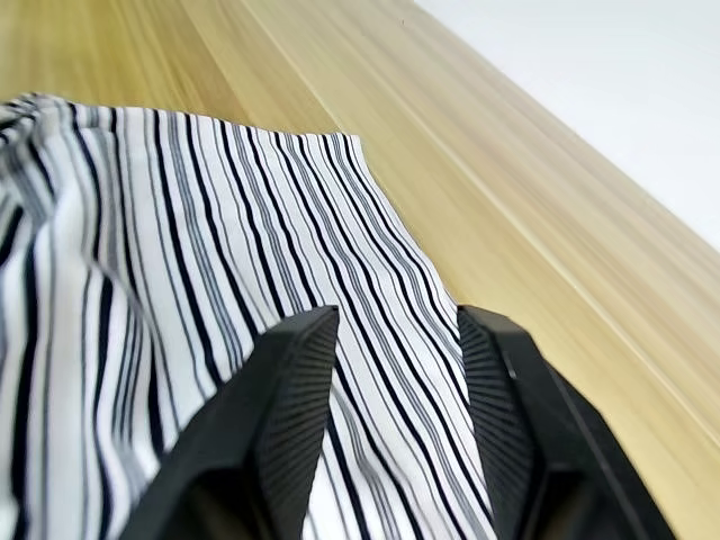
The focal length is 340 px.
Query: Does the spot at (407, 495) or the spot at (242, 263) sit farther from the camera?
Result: The spot at (242, 263).
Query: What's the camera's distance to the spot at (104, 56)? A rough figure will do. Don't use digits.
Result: Two hundred seventy-one millimetres.
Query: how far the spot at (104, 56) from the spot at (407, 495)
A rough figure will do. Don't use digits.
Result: Three hundred eighty-four millimetres.
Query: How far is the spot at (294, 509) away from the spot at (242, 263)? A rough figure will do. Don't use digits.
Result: One hundred sixty-three millimetres.
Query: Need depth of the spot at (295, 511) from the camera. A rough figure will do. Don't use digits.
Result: Sixty-eight millimetres.
